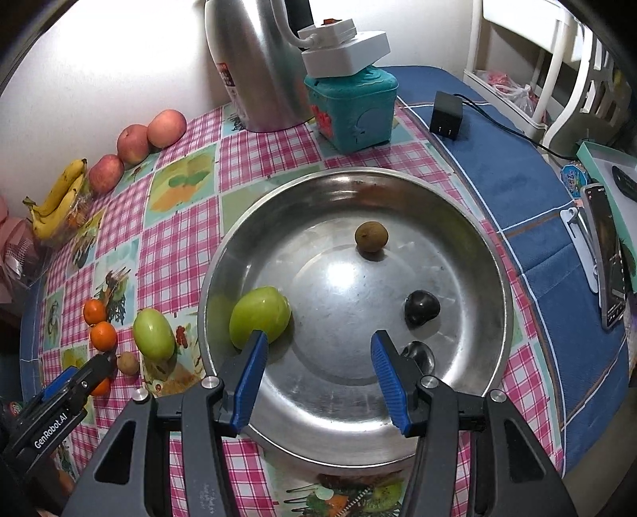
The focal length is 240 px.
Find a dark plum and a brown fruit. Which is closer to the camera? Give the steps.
Dark plum: pixel (421, 307), depth ≈ 15.6 cm
Brown fruit: pixel (371, 237), depth ≈ 18.1 cm
Depths: 15.6 < 18.1
Answer: dark plum
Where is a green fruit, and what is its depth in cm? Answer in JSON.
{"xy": [260, 317], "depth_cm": 15.9}
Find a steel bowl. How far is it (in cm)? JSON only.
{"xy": [494, 278], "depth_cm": 14.6}
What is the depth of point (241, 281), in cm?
19.4
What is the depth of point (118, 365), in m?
0.172
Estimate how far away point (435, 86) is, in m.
0.293
